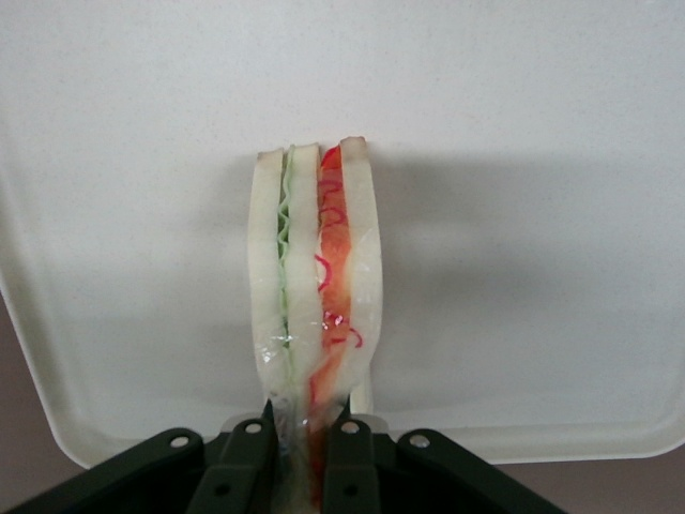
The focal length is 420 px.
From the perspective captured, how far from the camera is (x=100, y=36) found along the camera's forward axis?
6.79 inches

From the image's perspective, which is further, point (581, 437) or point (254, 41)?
point (581, 437)

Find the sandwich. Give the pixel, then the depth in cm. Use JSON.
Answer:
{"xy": [316, 278], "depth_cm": 13.7}

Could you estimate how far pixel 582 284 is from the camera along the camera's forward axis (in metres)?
0.218

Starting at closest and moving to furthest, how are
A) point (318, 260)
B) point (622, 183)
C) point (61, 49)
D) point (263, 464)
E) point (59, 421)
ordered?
point (263, 464), point (318, 260), point (61, 49), point (622, 183), point (59, 421)

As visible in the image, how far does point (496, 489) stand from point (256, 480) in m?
0.053

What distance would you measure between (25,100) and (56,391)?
15.4 cm

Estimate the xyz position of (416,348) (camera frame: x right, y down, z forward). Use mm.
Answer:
(40, 48, 231)

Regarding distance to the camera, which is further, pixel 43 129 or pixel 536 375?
pixel 536 375

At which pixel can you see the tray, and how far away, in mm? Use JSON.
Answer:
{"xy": [535, 161], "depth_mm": 195}

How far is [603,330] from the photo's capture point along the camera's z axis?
229mm

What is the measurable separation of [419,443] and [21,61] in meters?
0.215

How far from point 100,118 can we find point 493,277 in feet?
0.666

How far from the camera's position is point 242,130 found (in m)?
0.187

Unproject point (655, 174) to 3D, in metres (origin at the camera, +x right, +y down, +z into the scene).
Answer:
(0.149, -0.043, 0.198)

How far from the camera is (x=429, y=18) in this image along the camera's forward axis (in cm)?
17.2

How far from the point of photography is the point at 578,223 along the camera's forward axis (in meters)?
0.206

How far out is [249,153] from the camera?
0.191m

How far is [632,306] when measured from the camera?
0.224m
